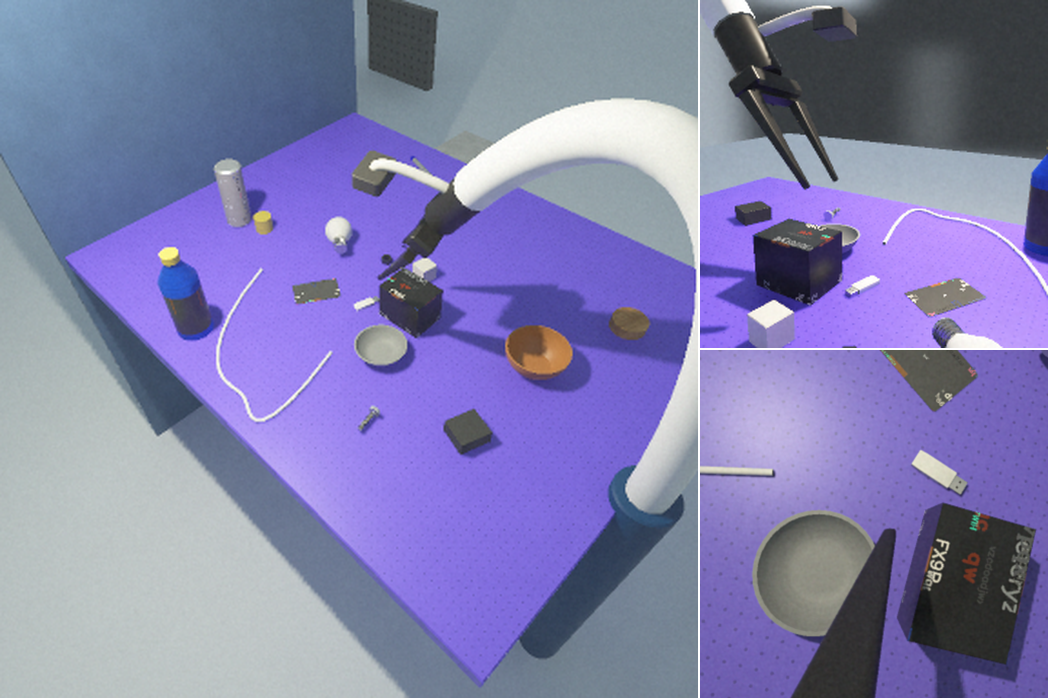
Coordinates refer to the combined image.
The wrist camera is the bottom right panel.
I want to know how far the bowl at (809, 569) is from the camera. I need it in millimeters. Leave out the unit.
301
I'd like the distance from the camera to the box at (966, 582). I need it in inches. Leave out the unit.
9.4
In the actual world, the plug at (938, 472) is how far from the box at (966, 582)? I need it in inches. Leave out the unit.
4.0
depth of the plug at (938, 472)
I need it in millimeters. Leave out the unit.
304
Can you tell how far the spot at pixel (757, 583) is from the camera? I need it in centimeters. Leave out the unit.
27.8
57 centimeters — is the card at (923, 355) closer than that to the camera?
Yes.
